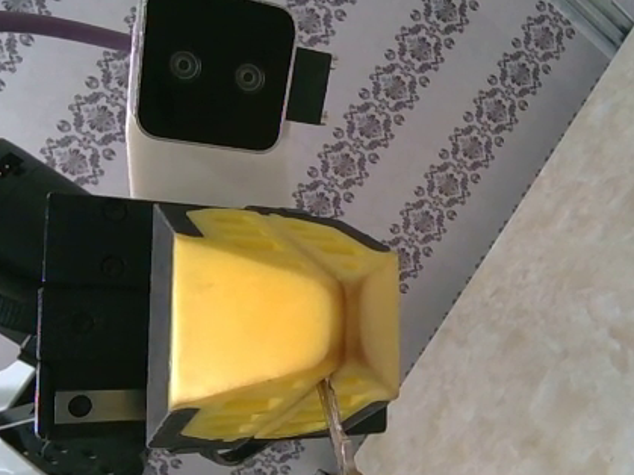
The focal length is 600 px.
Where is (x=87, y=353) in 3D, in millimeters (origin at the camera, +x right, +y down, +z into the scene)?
(-63, 32, 165)

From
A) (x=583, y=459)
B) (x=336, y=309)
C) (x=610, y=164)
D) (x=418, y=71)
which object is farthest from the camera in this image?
(x=418, y=71)

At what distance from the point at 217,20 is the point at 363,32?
24.99 inches

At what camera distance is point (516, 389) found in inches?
20.89

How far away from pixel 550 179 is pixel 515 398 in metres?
0.30

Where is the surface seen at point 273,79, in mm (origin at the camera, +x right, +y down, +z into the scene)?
(-13, -46, 182)

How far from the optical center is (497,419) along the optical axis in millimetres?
529

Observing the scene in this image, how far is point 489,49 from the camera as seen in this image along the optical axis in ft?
2.63

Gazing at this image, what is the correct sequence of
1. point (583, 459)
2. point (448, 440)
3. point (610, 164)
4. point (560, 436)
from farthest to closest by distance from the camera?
1. point (610, 164)
2. point (448, 440)
3. point (560, 436)
4. point (583, 459)

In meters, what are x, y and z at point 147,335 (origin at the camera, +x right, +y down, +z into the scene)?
(-0.048, 0.028, 0.170)

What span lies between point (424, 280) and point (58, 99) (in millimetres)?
502

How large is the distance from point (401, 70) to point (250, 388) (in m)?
0.73

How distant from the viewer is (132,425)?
171 mm

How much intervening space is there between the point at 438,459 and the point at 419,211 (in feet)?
1.13

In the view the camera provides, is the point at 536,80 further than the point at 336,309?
Yes

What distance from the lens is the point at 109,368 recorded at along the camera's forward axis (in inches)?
6.61

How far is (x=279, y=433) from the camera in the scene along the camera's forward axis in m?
0.15

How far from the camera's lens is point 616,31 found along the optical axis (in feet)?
2.62

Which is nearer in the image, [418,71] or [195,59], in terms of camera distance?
[195,59]

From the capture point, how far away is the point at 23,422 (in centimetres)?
27.7

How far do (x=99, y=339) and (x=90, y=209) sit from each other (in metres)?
0.04

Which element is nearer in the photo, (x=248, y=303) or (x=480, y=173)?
(x=248, y=303)

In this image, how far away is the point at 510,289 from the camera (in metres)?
0.64
